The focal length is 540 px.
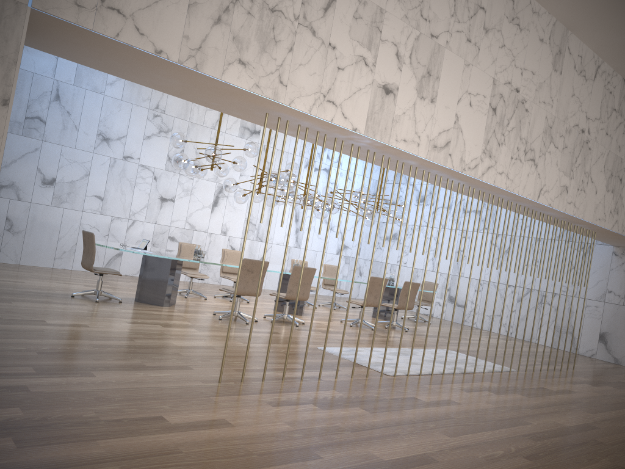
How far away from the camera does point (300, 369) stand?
5.90m

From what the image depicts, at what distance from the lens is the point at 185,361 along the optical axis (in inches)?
211

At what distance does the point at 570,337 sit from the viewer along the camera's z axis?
1227cm

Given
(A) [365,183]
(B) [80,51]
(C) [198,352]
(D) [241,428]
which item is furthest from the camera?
(A) [365,183]

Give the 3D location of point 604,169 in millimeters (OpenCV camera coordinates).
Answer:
(4792, -1067, 8881)

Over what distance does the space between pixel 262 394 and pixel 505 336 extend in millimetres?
9960

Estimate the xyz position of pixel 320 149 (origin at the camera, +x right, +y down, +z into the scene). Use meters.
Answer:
(0.23, -2.42, 15.38)

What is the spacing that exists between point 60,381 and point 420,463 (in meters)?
2.71

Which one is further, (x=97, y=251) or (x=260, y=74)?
(x=97, y=251)

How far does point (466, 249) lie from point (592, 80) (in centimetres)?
694

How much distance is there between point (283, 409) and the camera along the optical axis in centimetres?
437

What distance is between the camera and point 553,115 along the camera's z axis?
765cm

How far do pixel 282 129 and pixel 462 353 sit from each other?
5355 millimetres

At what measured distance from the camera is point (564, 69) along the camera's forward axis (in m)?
7.73

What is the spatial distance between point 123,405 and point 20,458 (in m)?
1.06

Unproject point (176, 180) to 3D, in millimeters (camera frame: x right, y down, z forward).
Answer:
(-3177, -1264, 12663)

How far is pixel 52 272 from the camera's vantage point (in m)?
10.4

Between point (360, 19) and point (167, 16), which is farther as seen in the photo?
point (360, 19)

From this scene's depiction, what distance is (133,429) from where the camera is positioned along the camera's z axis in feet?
11.3

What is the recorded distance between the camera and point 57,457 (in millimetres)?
2863

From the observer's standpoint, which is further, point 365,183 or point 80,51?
point 365,183

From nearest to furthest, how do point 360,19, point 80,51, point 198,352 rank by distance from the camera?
point 80,51, point 360,19, point 198,352

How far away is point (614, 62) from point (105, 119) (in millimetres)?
9612
